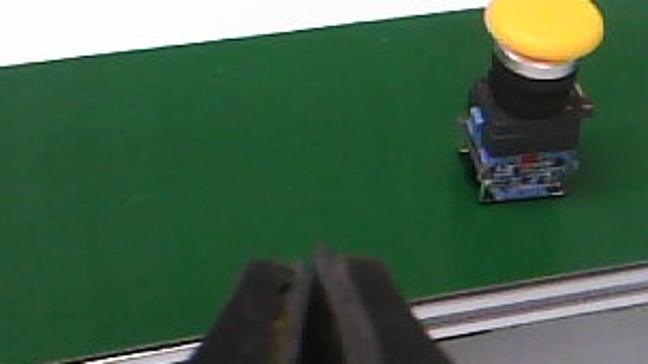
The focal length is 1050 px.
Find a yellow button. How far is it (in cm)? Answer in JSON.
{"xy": [537, 22], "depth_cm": 35.1}
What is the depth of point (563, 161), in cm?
36.9
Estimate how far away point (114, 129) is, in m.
0.40
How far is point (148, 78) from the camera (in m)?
0.42
